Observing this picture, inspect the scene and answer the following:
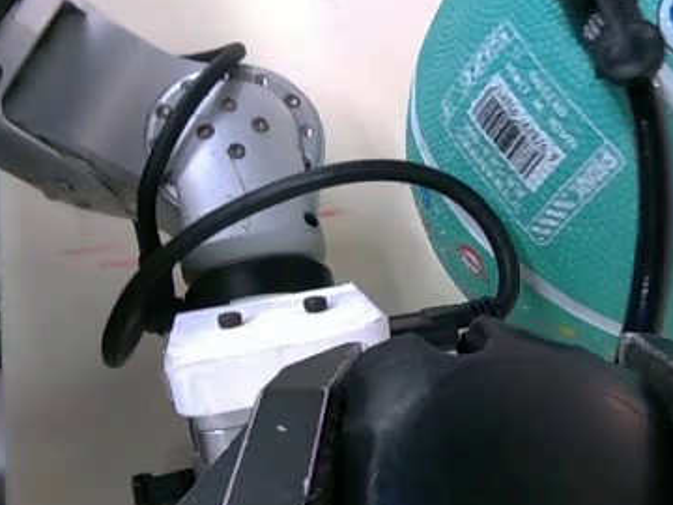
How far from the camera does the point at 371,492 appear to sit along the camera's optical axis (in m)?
0.07

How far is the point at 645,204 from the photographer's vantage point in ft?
0.50

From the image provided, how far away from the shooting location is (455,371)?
2.98 inches

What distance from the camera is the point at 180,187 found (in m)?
0.24

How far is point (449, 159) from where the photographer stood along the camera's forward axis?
0.23 metres

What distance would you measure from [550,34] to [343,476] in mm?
168

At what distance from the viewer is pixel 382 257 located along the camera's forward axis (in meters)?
0.31

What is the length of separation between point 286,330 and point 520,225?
0.266 feet

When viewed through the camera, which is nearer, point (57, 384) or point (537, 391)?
point (537, 391)

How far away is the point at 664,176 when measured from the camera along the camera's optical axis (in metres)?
0.15

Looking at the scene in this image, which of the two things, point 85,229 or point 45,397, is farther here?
point 85,229

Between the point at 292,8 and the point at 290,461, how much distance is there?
0.40 m

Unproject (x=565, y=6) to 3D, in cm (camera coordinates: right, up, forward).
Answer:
(5.8, 6.2, 18.5)

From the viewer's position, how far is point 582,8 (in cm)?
18.0

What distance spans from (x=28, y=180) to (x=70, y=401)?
7.6cm

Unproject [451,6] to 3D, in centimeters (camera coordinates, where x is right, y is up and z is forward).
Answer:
(3.9, 8.2, 25.1)

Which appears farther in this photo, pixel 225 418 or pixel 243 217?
pixel 243 217

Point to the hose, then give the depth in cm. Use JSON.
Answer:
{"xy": [645, 193], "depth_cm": 15.4}
